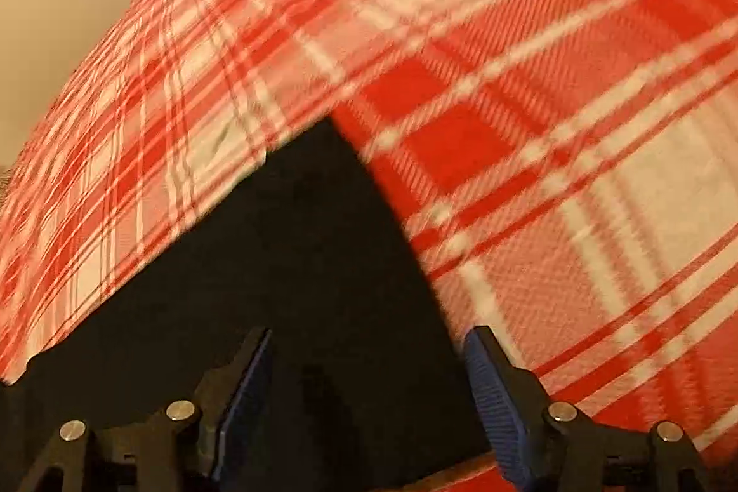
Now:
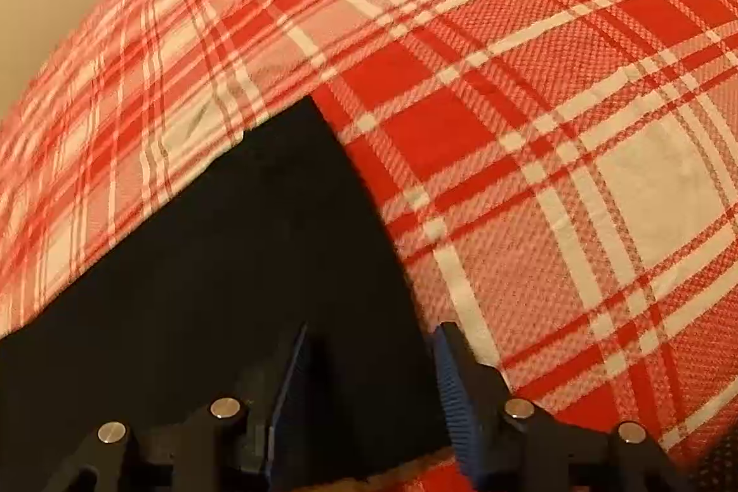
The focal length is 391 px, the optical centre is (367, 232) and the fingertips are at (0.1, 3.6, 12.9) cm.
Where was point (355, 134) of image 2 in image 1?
[376, 151]
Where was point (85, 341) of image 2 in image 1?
[118, 359]
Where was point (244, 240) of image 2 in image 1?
[272, 259]
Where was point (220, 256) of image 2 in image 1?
[249, 275]
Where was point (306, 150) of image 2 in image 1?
[328, 169]
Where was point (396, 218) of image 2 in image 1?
[419, 233]
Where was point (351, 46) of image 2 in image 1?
[369, 60]
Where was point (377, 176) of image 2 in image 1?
[400, 192]
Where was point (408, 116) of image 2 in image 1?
[429, 130]
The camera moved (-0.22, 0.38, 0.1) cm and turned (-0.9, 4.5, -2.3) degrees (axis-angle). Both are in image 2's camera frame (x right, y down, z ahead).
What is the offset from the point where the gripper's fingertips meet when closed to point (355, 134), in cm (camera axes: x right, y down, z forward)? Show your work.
Match in image 1: (376, 151)
Lens distortion: small
Corrected for the turn = (376, 151) rotated by (0.9, -4.5, 2.3) degrees = (349, 144)
Shift in y = 144 − 134 = 10 px
Pixels from centre = 144 − 232 = -88 px
Depth = (focal length × move down − pixels from centre × move ahead) ÷ shift = (391 × 0.38 − (-88) × 0.1) ÷ 10 = (148.58 − (-8.8)) ÷ 10 = 157.38 ÷ 10 = 15.7 cm
Right of the camera = (x − centre x) × depth ÷ focal length = (355 − 367) × 15.7 ÷ 391 = -0.5 cm
Down from the camera = (y − centre y) × depth ÷ focal length = (134 − 232) × 15.7 ÷ 391 = -3.9 cm
From the fingertips = (right, down, depth) − fingertips = (-0.5, -3.9, 15.7) − (0.1, 3.6, 12.9) = (-0.6, -7.5, 2.8) cm
Would the fingertips close on that exact spot? no
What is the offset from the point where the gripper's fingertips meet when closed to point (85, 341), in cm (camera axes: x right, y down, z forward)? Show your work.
Match in image 1: (118, 359)
Lens distortion: too large to triangulate
Estimated depth ≈ 18.6 cm
Right of the camera ≈ -17.2 cm
Down from the camera ≈ 6.6 cm
From the fingertips = (right, down, depth) − fingertips = (-17.2, 6.6, 18.6) − (0.1, 3.6, 12.9) = (-17.3, 3.0, 5.7) cm
Would the fingertips close on that exact spot? no
